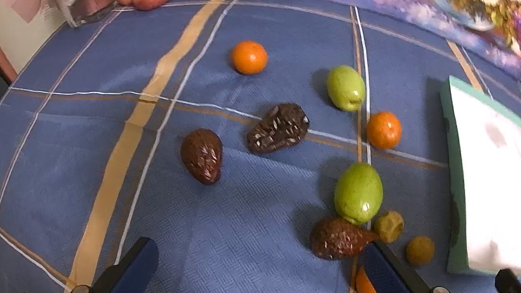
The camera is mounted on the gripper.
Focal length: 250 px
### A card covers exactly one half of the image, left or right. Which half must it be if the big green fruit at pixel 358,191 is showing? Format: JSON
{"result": "left"}

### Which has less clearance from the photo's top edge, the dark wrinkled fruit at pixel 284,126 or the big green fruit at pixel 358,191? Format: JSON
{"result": "the dark wrinkled fruit"}

